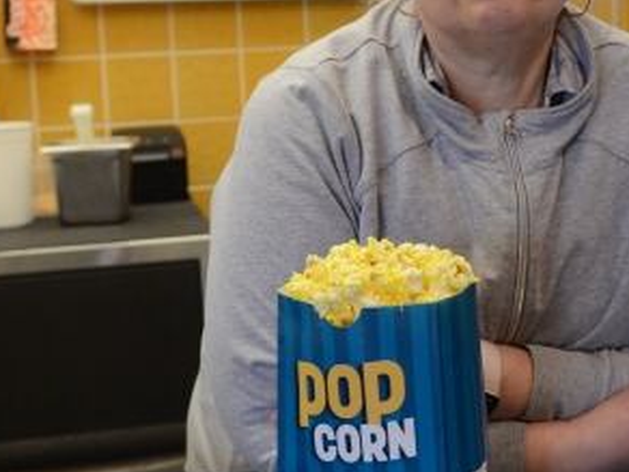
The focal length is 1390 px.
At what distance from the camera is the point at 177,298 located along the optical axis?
2760mm

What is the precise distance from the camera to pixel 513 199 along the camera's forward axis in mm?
1555

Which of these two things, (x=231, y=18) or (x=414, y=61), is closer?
(x=414, y=61)

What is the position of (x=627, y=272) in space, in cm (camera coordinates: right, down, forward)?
(37, 4, 161)

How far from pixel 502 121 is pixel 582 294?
0.23 m

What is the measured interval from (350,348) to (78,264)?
1675 millimetres

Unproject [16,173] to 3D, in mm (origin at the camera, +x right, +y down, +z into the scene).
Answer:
(-612, -130, 2967)

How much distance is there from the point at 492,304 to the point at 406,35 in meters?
0.33

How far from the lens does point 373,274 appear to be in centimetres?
111

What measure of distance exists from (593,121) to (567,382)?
1.00 ft

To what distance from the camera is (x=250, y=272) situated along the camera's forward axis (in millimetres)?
1520

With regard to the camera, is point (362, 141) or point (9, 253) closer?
point (362, 141)

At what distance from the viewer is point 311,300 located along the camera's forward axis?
1.11 m

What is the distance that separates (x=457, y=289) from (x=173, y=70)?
253 cm

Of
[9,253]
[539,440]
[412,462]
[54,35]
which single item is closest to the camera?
[412,462]

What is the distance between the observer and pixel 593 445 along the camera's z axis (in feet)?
4.66

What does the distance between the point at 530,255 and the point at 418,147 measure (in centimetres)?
18

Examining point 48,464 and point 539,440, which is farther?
point 48,464

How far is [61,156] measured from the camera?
2951mm

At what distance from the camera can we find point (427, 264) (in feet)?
3.76

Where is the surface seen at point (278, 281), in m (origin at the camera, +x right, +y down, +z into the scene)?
(-0.04, 0.05, 1.51)

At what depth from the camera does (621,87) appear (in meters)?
1.62

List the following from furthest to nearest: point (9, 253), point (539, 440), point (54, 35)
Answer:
point (54, 35), point (9, 253), point (539, 440)
